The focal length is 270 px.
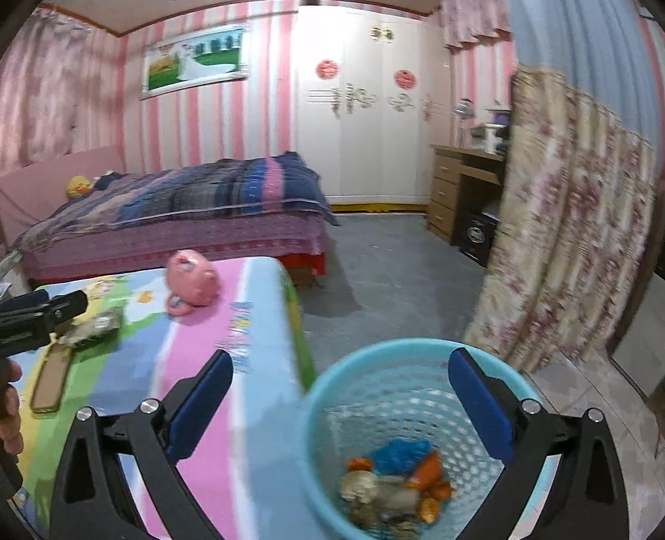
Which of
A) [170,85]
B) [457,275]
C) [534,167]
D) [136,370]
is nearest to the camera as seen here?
[136,370]

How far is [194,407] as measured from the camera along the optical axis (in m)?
0.072

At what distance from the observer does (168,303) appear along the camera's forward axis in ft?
1.199

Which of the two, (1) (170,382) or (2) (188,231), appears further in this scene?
(2) (188,231)

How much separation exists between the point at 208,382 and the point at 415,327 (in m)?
1.111

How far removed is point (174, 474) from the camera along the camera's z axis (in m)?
0.039

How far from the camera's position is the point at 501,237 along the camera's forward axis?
566mm

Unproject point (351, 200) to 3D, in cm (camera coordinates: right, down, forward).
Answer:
(18.3, -66.9, 253.5)

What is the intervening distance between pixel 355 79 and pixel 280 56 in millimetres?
1015

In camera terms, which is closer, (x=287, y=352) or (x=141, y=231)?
(x=287, y=352)

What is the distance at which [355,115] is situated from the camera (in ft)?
7.123

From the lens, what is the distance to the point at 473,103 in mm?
1576

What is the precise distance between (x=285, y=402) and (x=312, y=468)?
0.088 meters

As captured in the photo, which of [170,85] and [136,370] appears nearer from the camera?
[136,370]

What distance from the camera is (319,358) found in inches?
37.50

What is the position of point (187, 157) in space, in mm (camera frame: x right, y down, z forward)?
(-1677, -1288, 2577)

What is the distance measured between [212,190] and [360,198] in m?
1.713

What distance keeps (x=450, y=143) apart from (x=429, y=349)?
9.114 ft

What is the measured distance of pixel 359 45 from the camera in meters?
1.841

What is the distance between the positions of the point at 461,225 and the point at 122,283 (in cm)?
199.5

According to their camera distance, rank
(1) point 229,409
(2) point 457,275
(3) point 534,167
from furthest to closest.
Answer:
(2) point 457,275 → (3) point 534,167 → (1) point 229,409

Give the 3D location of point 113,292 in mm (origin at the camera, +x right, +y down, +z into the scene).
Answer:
(-428, 42, 394)

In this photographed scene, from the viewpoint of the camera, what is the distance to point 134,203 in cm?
102.8
